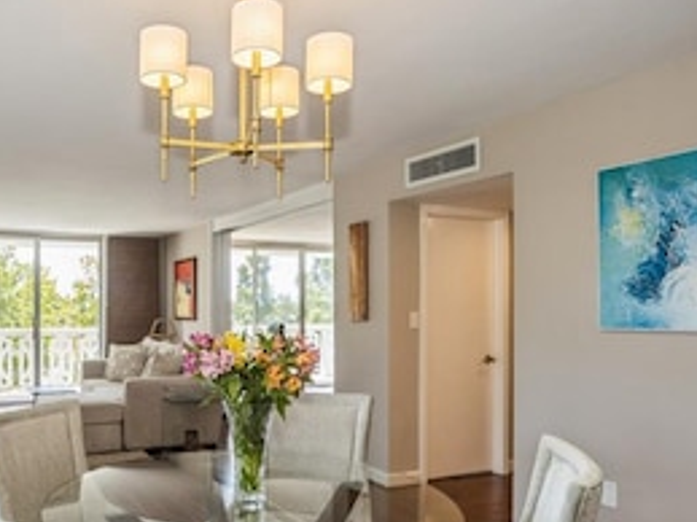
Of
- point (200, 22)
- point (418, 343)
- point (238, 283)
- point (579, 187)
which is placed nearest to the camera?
point (200, 22)

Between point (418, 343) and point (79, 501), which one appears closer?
point (79, 501)

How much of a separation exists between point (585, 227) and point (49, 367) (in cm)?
704

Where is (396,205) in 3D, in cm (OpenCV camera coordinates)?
(26, -35, 490)

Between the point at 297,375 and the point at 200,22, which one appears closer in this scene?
the point at 297,375

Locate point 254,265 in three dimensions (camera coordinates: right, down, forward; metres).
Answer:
(-1.22, 0.08, 8.33)

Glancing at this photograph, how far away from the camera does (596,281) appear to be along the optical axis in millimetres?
3537

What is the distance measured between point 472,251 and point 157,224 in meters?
3.98

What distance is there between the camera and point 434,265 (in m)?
5.17

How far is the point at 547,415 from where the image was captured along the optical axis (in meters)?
3.74

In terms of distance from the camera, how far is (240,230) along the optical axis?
24.0 ft

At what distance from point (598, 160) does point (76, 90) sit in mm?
2451

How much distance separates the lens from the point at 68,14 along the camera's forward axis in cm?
232

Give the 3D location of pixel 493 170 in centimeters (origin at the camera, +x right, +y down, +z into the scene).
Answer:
(73, -47, 408)

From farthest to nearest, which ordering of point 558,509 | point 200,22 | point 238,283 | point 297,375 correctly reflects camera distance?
point 238,283
point 200,22
point 297,375
point 558,509

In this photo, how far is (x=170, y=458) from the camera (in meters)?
2.77

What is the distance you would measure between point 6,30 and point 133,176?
8.89 feet

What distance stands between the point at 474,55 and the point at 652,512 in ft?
6.92

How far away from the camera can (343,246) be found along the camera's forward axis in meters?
5.26

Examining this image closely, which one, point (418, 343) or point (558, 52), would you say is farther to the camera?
point (418, 343)

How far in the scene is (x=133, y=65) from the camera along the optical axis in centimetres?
286

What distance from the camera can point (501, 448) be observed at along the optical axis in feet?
18.1

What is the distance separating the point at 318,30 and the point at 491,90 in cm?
116
